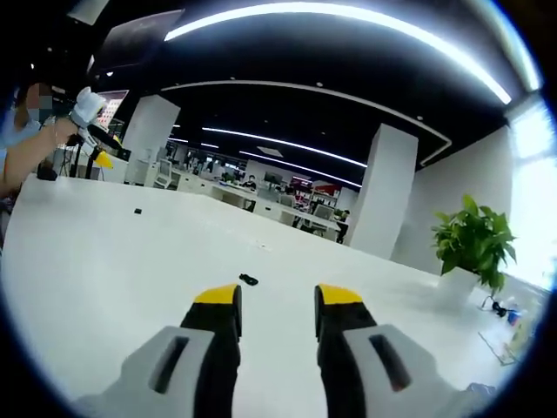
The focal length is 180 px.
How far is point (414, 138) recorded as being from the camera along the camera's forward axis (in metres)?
2.066

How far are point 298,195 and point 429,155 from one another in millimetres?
2963

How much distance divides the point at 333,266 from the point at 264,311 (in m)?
0.363

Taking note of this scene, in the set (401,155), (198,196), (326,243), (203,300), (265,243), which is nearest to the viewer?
(203,300)

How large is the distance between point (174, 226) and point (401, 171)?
2699mm

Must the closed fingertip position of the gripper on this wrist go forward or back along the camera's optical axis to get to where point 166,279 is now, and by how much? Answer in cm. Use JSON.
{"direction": "forward", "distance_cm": 7.6}

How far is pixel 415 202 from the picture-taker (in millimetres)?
2698

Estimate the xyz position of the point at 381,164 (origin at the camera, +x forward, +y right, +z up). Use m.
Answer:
(2.230, 1.454, 0.598)

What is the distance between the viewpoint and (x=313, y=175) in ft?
13.598

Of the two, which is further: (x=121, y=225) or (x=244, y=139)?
(x=244, y=139)

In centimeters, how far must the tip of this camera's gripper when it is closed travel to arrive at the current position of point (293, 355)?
10.5

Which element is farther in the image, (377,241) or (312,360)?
(377,241)

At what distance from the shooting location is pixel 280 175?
166.47 inches

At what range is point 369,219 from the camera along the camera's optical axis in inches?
89.56

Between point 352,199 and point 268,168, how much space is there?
2.104 meters

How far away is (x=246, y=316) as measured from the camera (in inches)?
7.75

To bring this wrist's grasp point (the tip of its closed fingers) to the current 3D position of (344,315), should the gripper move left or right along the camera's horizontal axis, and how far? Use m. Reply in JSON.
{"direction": "right", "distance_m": 0.020}

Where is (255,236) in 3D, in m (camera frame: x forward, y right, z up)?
(0.604, -0.075, -0.099)

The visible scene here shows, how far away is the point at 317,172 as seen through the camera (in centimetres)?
413.2

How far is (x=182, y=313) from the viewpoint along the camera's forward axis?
156 mm

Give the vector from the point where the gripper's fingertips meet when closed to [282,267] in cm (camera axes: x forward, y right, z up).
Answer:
(27.6, -0.1, -8.4)

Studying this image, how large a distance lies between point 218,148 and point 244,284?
4.512 metres

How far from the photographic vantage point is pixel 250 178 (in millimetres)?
4253

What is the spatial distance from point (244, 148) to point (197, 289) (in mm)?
4349

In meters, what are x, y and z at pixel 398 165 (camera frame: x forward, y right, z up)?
(2.146, 1.701, 0.579)

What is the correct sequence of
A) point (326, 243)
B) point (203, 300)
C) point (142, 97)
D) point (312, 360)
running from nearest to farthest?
1. point (203, 300)
2. point (312, 360)
3. point (326, 243)
4. point (142, 97)

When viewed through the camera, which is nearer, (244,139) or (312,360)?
(312,360)
